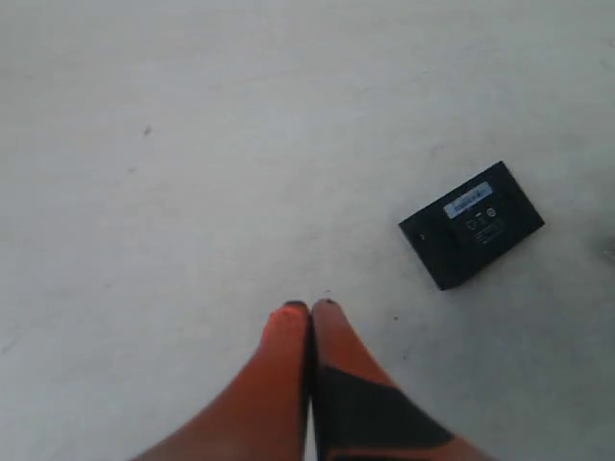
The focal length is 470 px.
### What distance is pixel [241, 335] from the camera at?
~27.1 cm

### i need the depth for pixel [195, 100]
~30.9 cm

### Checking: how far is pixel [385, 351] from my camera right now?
~28.9 cm

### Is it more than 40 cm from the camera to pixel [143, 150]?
no

